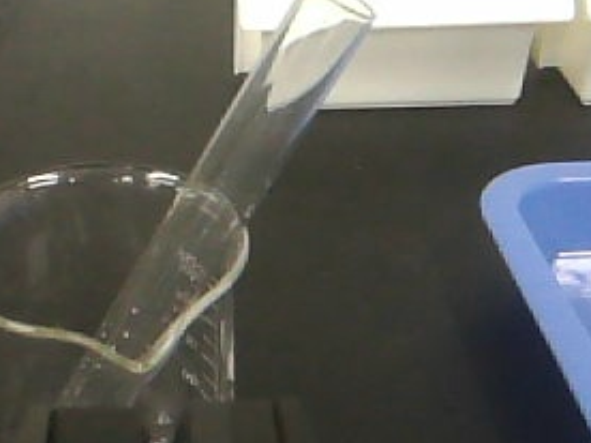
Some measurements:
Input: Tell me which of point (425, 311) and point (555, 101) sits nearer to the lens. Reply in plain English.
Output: point (425, 311)
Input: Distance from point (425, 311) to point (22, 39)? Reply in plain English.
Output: They're about 33.6 centimeters apart.
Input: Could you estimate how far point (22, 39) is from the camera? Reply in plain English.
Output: It's roughly 61.9 centimeters from the lens.
